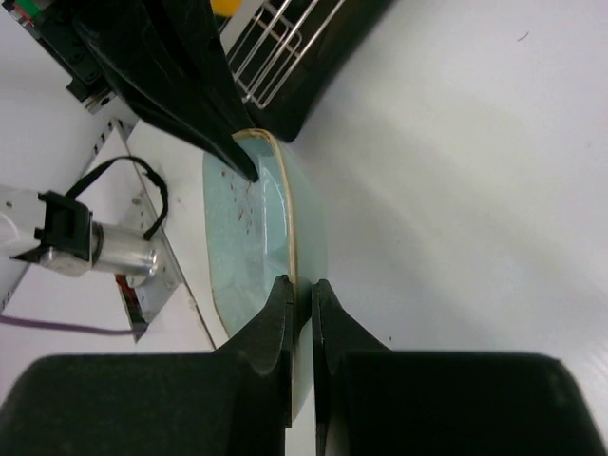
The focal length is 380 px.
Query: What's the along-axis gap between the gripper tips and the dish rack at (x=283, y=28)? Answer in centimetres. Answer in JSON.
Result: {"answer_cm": 32.6}
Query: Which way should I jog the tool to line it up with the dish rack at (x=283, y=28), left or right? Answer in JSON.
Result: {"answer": "left"}
